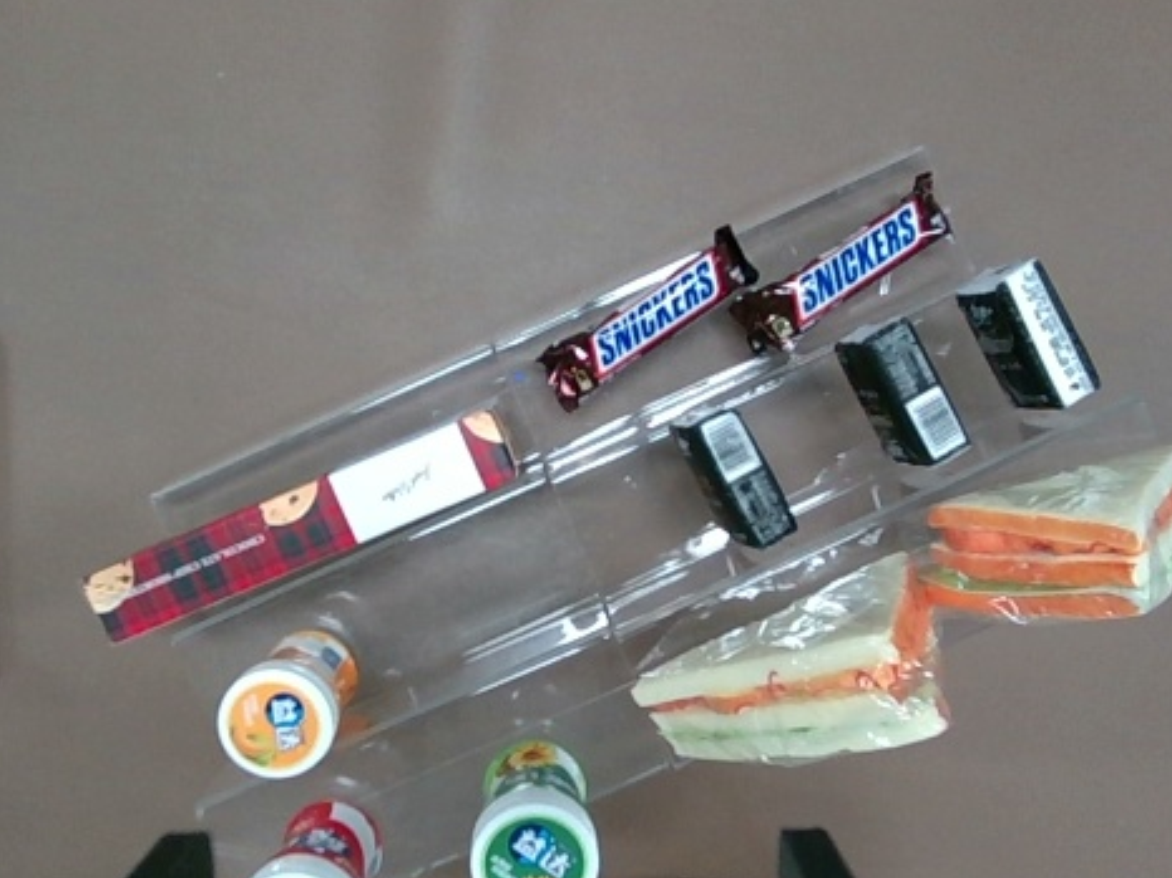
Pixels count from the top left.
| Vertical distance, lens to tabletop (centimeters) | 62.3 |
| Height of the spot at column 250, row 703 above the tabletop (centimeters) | 17.1 |
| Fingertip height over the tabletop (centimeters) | 47.4 |
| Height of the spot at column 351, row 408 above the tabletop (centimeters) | 0.0 |
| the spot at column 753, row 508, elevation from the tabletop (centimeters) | 14.2 |
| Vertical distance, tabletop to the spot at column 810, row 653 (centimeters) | 22.8 |
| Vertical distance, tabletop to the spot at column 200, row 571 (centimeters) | 11.1 |
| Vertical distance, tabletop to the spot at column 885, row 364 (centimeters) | 14.0 |
